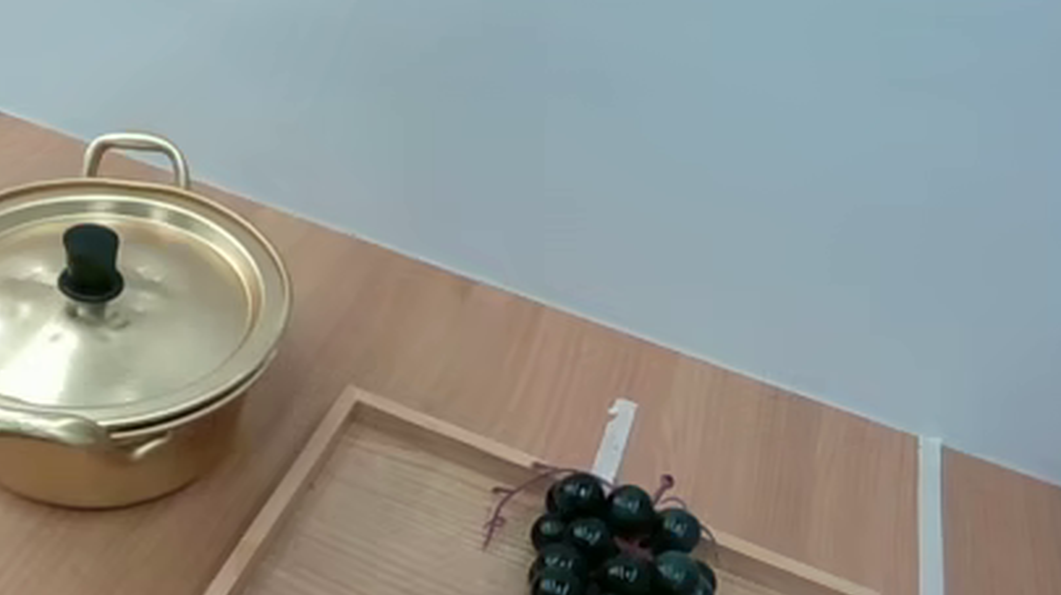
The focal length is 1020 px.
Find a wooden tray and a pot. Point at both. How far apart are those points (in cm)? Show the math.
Wooden tray: at (362, 562), depth ≈ 43.8 cm
Pot: at (90, 321), depth ≈ 42.1 cm
Gap in the image plane ≈ 15.2 cm
Depth gap = 43.8 − 42.1 = 1.7 cm
Straight-line distance = √(gap in the image plane² + depth gap²) = √(15.2² + 1.7²) = 15.3 cm
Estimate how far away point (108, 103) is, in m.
0.63
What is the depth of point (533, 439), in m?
0.52
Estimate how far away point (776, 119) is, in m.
0.48
